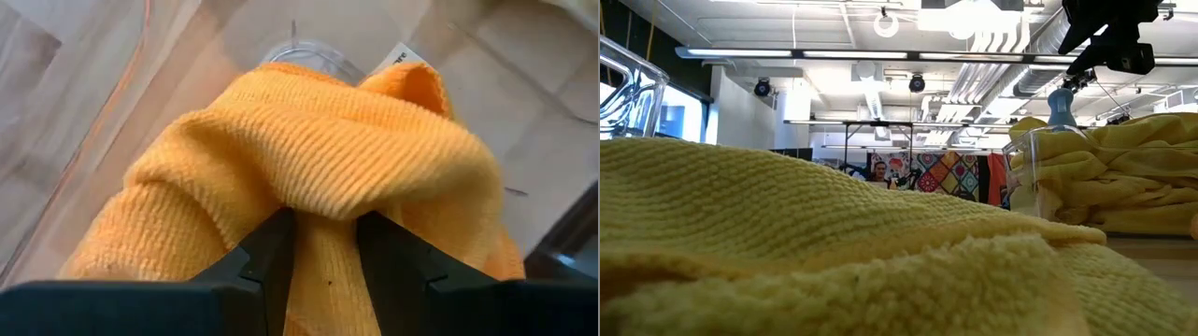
how far left-right is the bright orange towel at <317, 160> relative to the hand
I need it in mm.
Left by 5 millimeters

Should the arm shift up or down, in the image from its camera, to be aimed at the bright orange towel at <317, 160>?
Up

